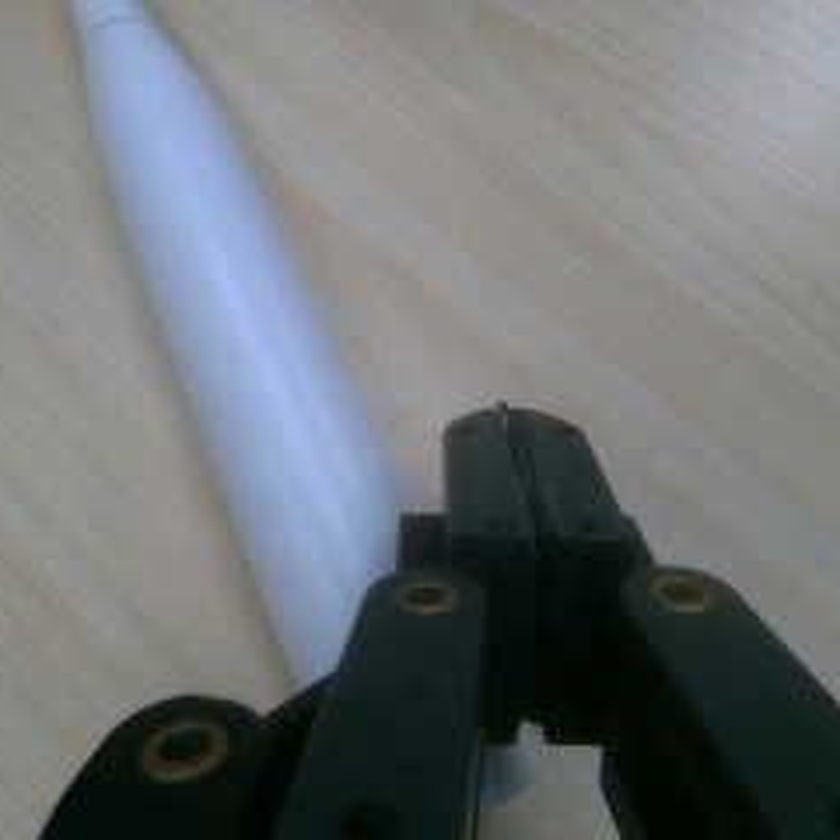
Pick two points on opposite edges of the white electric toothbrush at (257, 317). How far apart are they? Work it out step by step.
Physical size: about 2.5 cm
Opposite edges: (170, 350), (308, 299)
Size in pixels = sqrt((308 - 170)^2 + (350 - 299)^2) = 147 px
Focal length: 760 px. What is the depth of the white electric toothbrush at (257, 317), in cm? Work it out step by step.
Depth = focal length * physical size / size in pixels = 760 * 2.5 / 147 = 12.9 cm
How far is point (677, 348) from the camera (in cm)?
14.4
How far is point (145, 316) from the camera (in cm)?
14.0
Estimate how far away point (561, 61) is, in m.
0.17
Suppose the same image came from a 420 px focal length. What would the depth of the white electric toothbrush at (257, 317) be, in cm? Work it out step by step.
Depth = focal length * physical size / size in pixels = 420 * 2.5 / 147 = 7.1 cm
